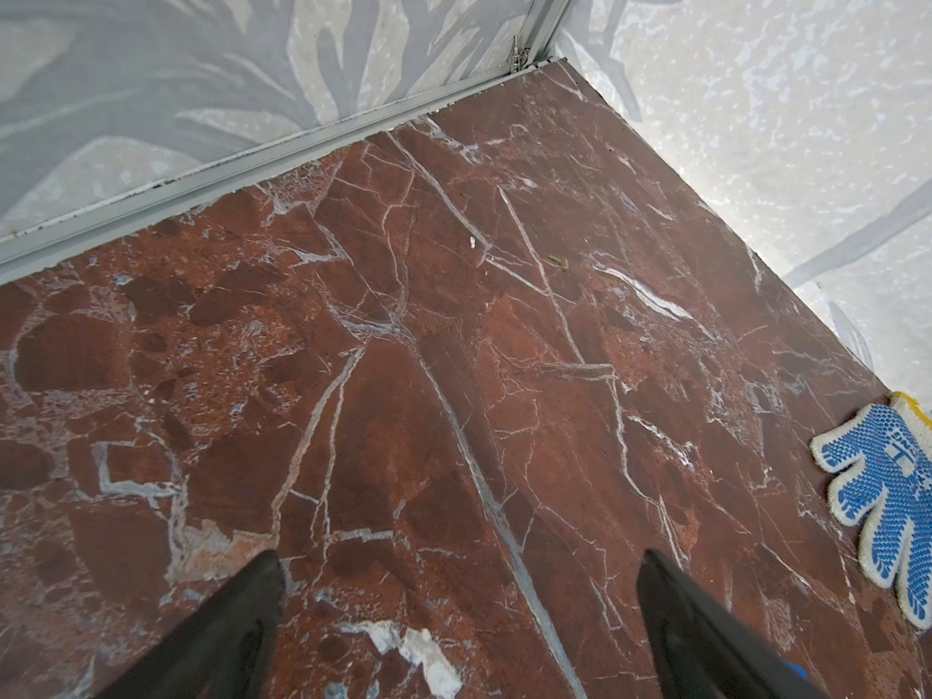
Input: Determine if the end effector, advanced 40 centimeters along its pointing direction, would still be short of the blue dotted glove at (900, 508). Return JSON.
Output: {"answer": false}
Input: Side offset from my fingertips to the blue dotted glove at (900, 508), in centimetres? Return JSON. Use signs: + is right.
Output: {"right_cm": 36.4}
